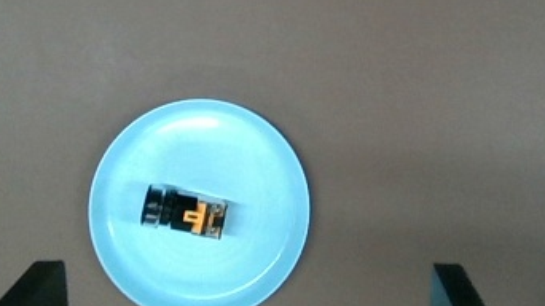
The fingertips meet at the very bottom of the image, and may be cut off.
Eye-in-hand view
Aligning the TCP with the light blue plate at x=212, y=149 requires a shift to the left.
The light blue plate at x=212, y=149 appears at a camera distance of 0.536 m.
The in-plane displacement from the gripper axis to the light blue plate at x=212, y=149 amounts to 0.055 m left and 0.044 m down.
